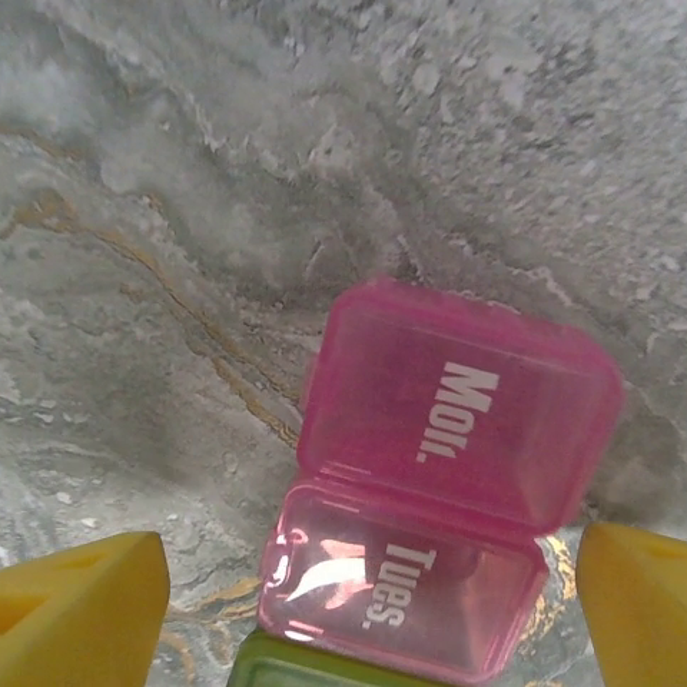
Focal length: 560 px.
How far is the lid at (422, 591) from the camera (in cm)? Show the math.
True span: about 3.9 cm
Endpoints: (267, 546), (524, 622)
Span in the image = sqrt((524 - 267)^2 + (622 - 546)^2) = 268 px
Distance = focal length * true span / span in the image = 560 * 3.9 / 268 = 8.1 cm
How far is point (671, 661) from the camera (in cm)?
6.7
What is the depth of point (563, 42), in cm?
8.0
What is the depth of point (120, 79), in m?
0.09
